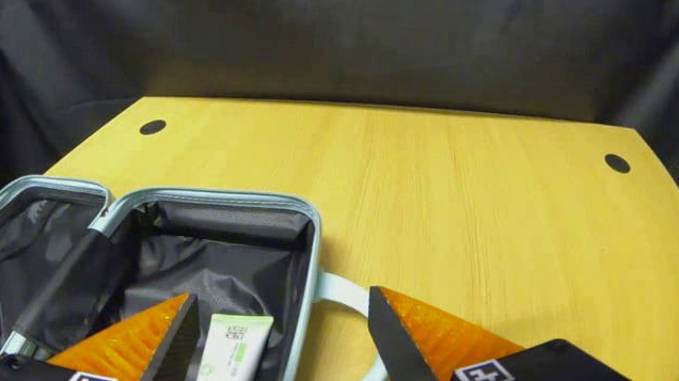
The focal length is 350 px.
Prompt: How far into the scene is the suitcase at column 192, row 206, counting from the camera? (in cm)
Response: 34.6

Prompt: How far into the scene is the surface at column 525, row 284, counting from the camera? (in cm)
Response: 33.3

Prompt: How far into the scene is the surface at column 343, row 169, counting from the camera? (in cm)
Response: 47.7

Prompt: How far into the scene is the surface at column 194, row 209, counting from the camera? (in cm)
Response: 34.7

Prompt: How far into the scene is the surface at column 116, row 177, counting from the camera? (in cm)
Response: 47.2

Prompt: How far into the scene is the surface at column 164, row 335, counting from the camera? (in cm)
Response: 10.4

